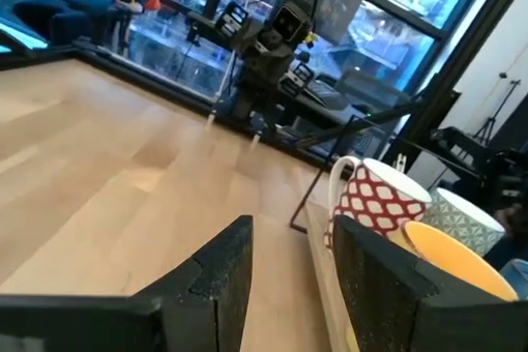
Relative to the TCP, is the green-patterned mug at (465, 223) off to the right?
yes
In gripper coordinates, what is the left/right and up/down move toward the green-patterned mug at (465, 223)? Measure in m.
right 0.197 m / down 0.111 m
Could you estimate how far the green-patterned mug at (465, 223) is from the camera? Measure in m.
approx. 0.338 m
